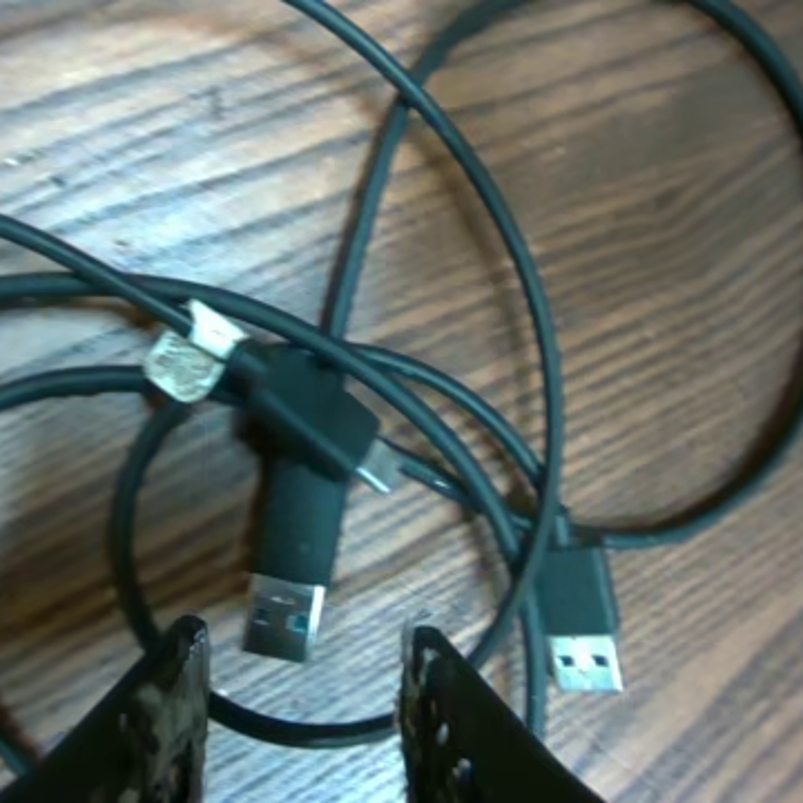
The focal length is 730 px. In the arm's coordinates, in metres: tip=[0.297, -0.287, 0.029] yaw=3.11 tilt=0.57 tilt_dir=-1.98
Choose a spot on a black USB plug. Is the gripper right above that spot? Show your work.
Black USB plug: pixel (578, 616)
Going straight down, the gripper lands at: (277, 620)
Offset right in the picture ≈ 0.058 m
Offset up in the picture ≈ -0.003 m
Picture right, in the arm's axes = (cos(yaw), sin(yaw)) = (cos(3.11), sin(3.11)) = (-1.000, 0.032)
Picture up, in the arm's axes = (-sin(yaw), cos(yaw)) = (-0.032, -1.000)
Move = offset right × picture right + offset up × picture up = 0.058 × (-1.000, 0.032) + (-0.003) × (-0.032, -1.000) = (-0.058, 0.005) m
Target = tip + move = (0.297, -0.287) + (-0.058, 0.005) = (0.239, -0.282) m
Distance to move = √((-0.058)² + 0.005²) = 0.058 m
Lined up (within 0.02 m)? 0.058 ≥ 0.02, so no
